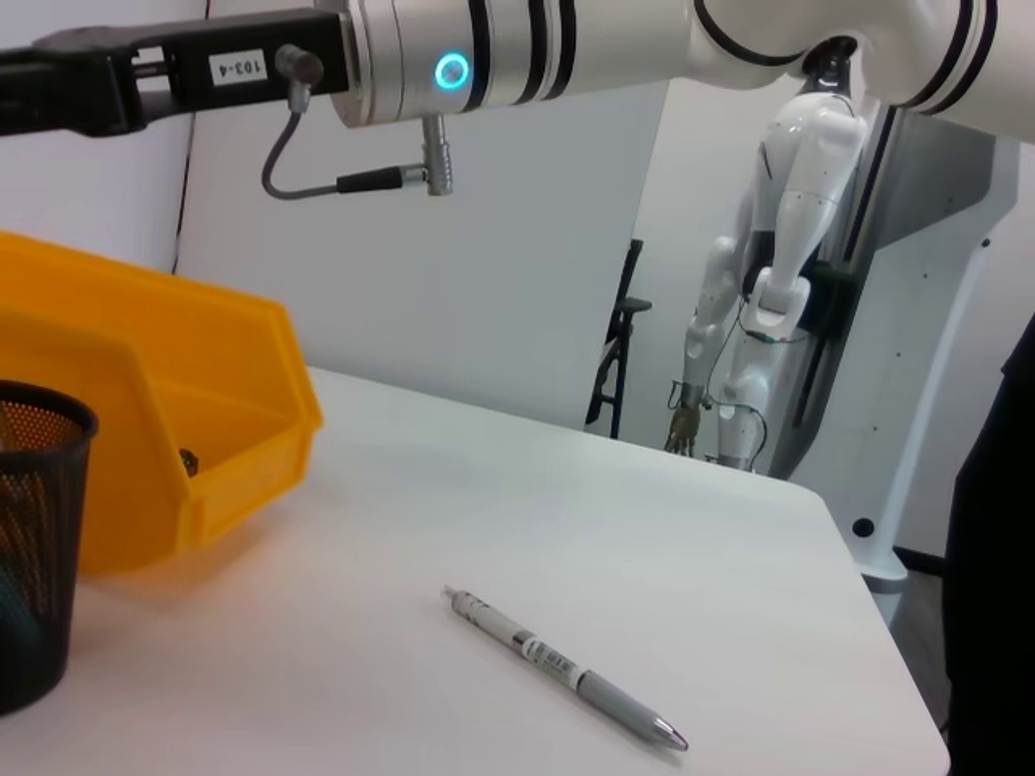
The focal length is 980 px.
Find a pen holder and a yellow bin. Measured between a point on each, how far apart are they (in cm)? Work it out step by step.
Pen holder: pixel (49, 429), depth ≈ 39.7 cm
Yellow bin: pixel (185, 364), depth ≈ 56.7 cm
Difference across the image ≈ 3.1 cm
Depth difference = 56.7 − 39.7 = 17.0 cm
Distance = √(difference across the image² + depth difference²) = √(3.1² + 17.0²) = 17.3 cm
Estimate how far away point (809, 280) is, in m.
1.995
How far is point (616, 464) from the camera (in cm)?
79.7
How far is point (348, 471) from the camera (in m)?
0.667
